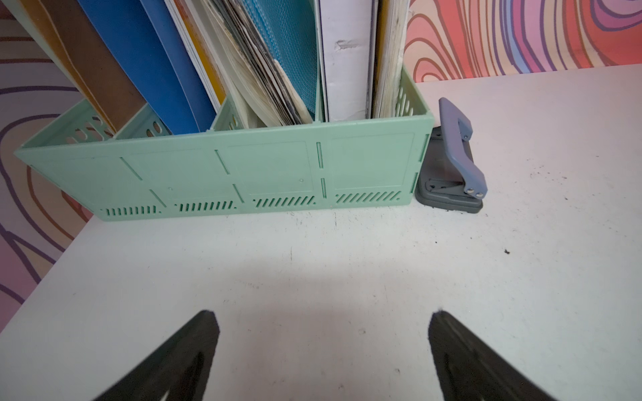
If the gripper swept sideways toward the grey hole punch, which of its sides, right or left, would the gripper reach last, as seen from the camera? Right
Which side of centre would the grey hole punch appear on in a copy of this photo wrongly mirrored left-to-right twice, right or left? Right
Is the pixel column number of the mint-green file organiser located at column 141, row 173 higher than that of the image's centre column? No
